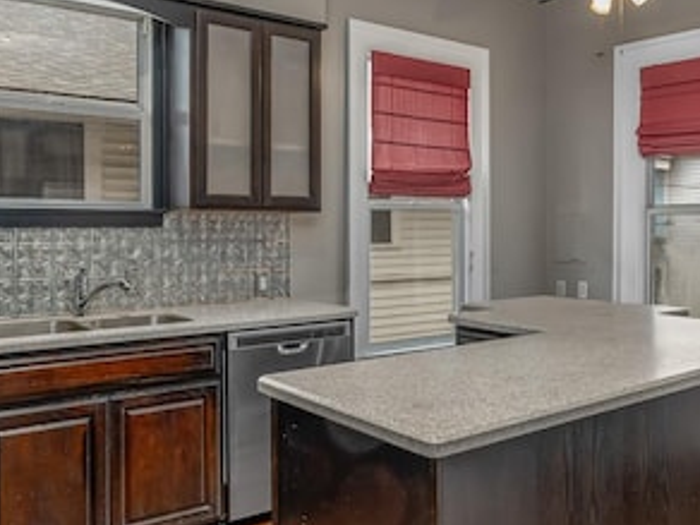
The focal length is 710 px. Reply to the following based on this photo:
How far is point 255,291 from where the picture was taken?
3758 mm

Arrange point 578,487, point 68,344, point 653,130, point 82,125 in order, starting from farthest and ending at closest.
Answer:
1. point 653,130
2. point 82,125
3. point 68,344
4. point 578,487

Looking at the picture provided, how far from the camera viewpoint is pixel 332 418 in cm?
155

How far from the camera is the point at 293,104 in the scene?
138 inches

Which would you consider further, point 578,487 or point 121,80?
point 121,80

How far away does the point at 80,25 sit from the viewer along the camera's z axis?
10.0 feet

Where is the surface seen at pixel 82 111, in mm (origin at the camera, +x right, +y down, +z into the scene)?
(-1145, -654, 3091)

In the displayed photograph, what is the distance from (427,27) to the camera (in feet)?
14.5

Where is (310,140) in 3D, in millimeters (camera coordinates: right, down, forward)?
(-193, -617, 3566)

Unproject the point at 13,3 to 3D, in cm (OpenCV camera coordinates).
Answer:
(-135, -105, 289)

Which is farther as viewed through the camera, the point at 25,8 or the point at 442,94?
the point at 442,94

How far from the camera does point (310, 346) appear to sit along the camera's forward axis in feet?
10.8

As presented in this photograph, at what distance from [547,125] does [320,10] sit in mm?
2097

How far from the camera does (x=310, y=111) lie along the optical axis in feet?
11.7

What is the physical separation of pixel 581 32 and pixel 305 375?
392cm

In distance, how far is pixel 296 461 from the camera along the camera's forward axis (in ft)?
5.66

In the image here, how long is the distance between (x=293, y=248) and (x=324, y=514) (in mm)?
2336

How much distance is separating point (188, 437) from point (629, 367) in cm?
182

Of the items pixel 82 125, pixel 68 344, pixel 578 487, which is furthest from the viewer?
pixel 82 125

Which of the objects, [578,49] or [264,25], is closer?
[264,25]

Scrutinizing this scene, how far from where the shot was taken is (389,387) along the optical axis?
1692mm

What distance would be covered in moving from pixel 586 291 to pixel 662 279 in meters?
0.53

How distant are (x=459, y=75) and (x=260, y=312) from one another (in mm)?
2196
